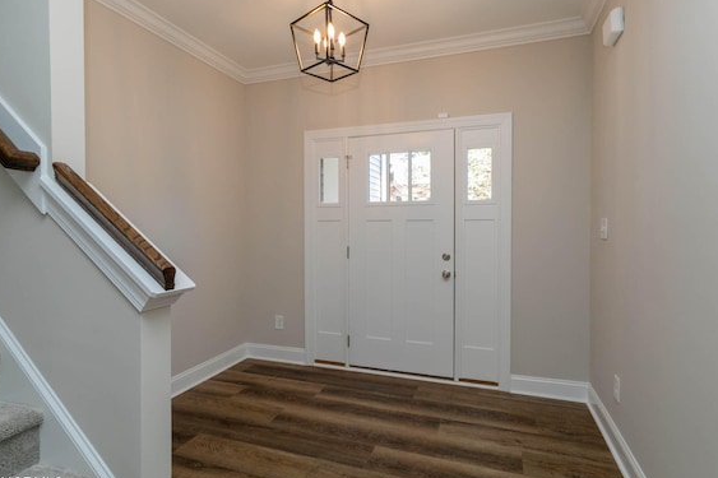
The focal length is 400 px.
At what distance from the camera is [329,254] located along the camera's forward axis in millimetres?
3663

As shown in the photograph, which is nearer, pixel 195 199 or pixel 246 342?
pixel 195 199

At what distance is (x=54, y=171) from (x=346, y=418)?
2172mm

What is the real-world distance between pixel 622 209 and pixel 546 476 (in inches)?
58.0

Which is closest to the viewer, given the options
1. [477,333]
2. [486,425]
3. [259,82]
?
[486,425]

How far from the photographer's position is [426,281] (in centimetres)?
337

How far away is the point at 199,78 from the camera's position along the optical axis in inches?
131

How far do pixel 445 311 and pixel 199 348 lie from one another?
6.80 ft

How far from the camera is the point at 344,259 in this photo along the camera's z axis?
3.62 meters

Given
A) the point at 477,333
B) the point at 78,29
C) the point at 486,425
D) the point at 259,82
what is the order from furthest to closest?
the point at 259,82 → the point at 477,333 → the point at 486,425 → the point at 78,29

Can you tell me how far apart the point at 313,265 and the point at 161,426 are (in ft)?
7.67

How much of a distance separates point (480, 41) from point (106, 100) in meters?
2.72

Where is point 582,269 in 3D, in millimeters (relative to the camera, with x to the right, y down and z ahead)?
(1661, 227, 2970)

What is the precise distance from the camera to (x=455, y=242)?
327 centimetres

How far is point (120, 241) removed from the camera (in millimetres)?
1335

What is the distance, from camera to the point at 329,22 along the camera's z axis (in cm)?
203

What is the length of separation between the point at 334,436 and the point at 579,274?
2093 mm

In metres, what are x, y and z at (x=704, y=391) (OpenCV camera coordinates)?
(1.15, 0.51, 1.33)

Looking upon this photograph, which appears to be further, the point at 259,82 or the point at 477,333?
the point at 259,82

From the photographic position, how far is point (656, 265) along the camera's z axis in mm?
1734

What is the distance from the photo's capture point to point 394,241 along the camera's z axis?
136 inches

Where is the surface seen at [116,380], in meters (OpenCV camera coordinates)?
(-0.83, 0.48, 1.37)

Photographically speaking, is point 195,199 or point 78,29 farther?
point 195,199
